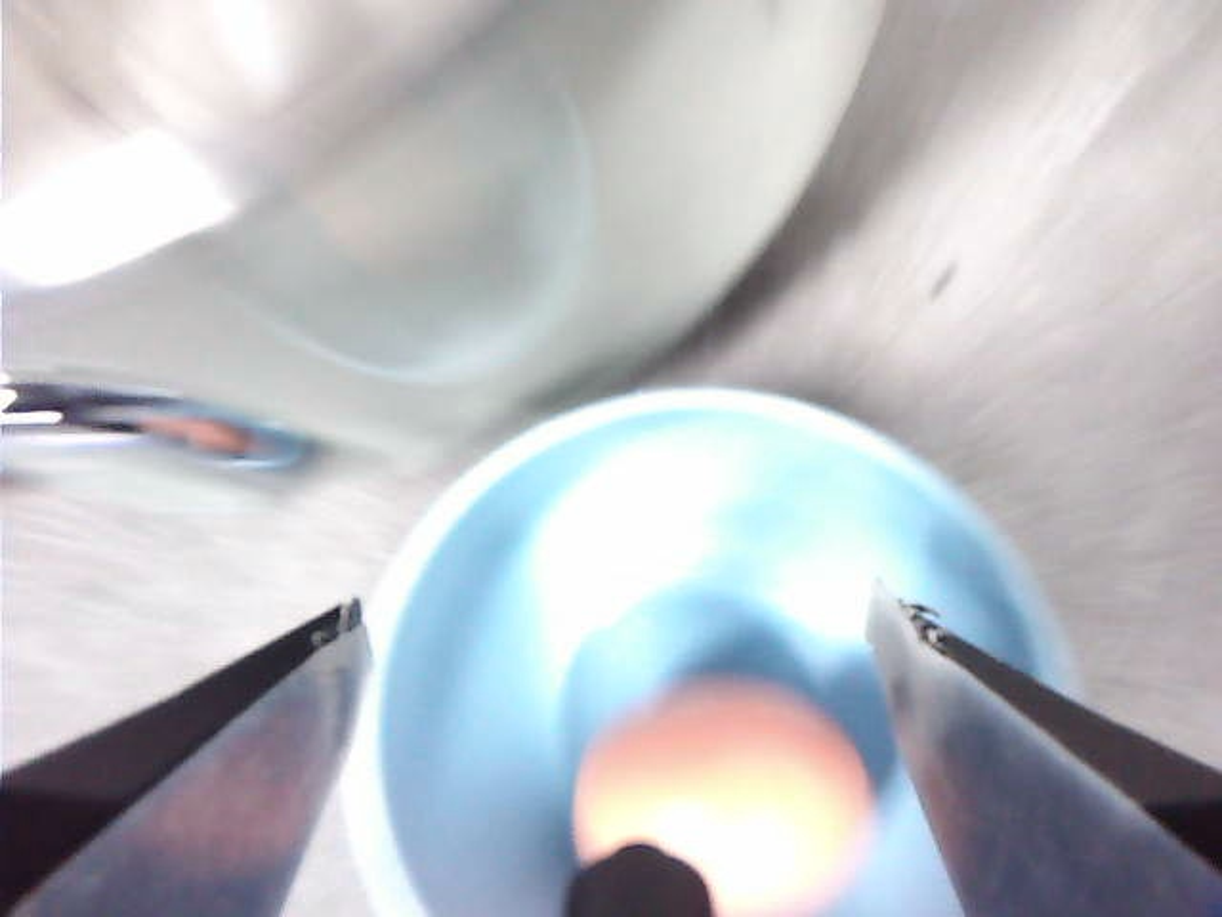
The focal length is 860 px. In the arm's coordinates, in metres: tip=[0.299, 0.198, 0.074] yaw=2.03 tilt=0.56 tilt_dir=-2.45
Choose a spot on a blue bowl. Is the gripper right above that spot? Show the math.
Blue bowl: at (655, 539)
Going straight down, the gripper lands at: (658, 618)
Error right in the picture ≈ 0.000 m
Error up in the picture ≈ 0.017 m
Picture right, in the arm's axes = (cos(yaw), sin(yaw)) = (cos(2.03), sin(2.03)) = (-0.443, 0.896)
Picture up, in the arm's axes = (-sin(yaw), cos(yaw)) = (-0.896, -0.443)
Move = error right * picture right + error up * picture up = 0.000 * (-0.443, 0.896) + 0.017 * (-0.896, -0.443) = (-0.015, -0.008) m
Goal = tip + move = (0.299, 0.198) + (-0.015, -0.008) = (0.284, 0.190) m
Distance to move = sqrt((-0.015)^2 + (-0.008)^2) = 0.017 m
Lined up (within 0.02 m)? 0.017 < 0.02, so yes
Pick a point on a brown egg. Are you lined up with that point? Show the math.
Brown egg: at (728, 774)
Going straight down, the gripper lands at: (658, 618)
Error right in the picture ≈ 0.015 m
Error up in the picture ≈ -0.025 m
Picture right, in the arm's axes = (cos(yaw), sin(yaw)) = (cos(2.03), sin(2.03)) = (-0.443, 0.896)
Picture up, in the arm's axes = (-sin(yaw), cos(yaw)) = (-0.896, -0.443)
Move = error right * picture right + error up * picture up = 0.015 * (-0.443, 0.896) + (-0.025) * (-0.896, -0.443) = (0.016, 0.025) m
Goal = tip + move = (0.299, 0.198) + (0.016, 0.025) = (0.315, 0.223) m
Distance to move = sqrt(0.016^2 + 0.025^2) = 0.030 m
Lined up (within 0.02 m)? 0.030 >= 0.02, so no
